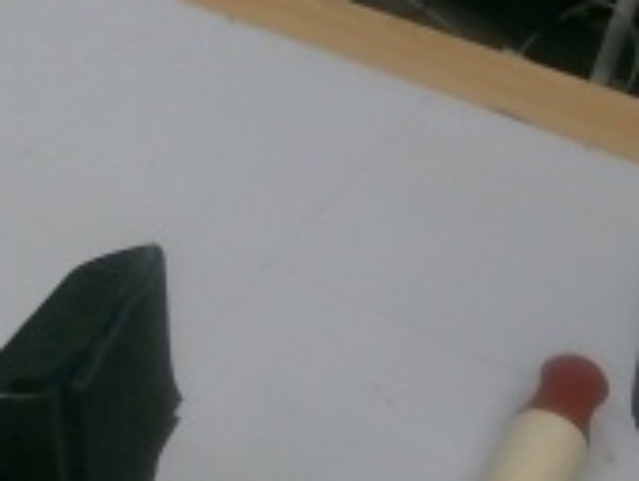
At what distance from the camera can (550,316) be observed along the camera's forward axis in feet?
0.97

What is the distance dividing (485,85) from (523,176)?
10.6 centimetres

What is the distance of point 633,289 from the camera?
1.021 ft

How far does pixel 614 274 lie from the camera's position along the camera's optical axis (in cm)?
31.7

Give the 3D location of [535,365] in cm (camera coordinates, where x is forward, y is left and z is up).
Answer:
(27.8, -7.4, -4.3)

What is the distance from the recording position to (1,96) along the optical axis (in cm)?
37.6

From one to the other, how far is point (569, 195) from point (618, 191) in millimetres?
24

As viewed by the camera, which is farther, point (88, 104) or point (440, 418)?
point (88, 104)

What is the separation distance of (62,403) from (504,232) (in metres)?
0.28

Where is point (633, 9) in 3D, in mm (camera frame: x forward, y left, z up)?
(1528, -584, 427)

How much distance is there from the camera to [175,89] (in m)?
0.39

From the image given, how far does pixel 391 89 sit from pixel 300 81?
0.146 feet

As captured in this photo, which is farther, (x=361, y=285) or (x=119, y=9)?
(x=119, y=9)

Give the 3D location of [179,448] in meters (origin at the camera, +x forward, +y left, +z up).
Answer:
(0.243, 0.041, -0.062)

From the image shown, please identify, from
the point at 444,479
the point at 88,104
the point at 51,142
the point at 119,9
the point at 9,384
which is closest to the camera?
the point at 9,384

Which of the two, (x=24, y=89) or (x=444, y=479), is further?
(x=24, y=89)

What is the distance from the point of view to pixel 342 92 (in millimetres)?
401

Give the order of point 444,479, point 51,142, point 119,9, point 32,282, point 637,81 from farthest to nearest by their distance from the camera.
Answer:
point 637,81
point 119,9
point 51,142
point 32,282
point 444,479

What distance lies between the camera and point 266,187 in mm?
341

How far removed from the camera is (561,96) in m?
0.45

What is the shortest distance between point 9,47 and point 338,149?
17.4 centimetres

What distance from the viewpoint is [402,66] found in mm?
457

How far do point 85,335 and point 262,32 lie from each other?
38.0cm
